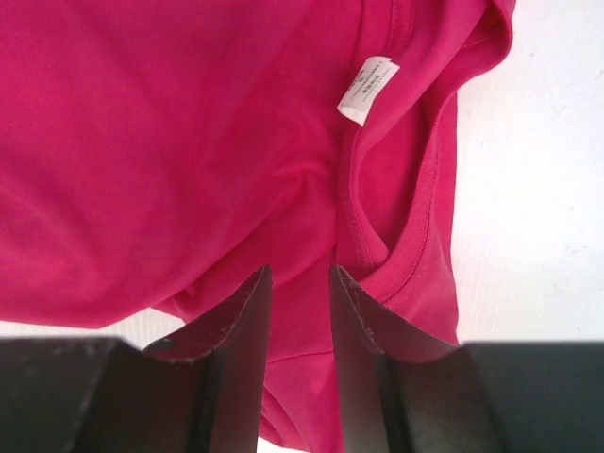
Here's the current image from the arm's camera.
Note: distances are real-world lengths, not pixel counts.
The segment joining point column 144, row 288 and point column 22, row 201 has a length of 0.08 metres.
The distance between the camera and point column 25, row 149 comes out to 0.18 metres.
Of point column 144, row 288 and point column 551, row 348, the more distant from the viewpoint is point column 144, row 288.
